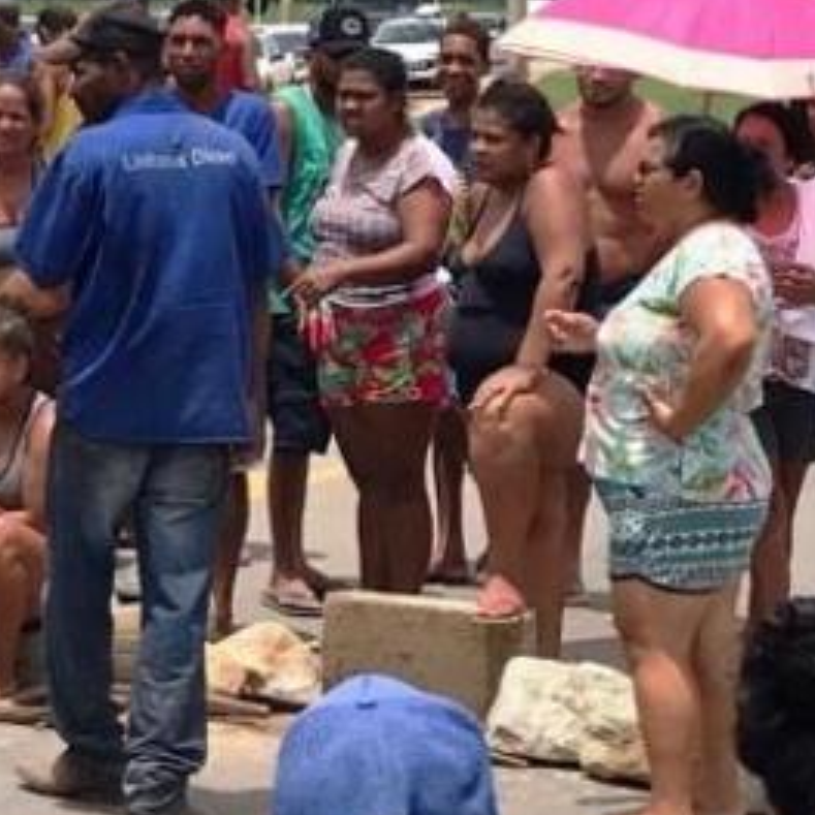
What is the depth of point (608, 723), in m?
7.148
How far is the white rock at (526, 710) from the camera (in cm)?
727.0
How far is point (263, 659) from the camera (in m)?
7.918
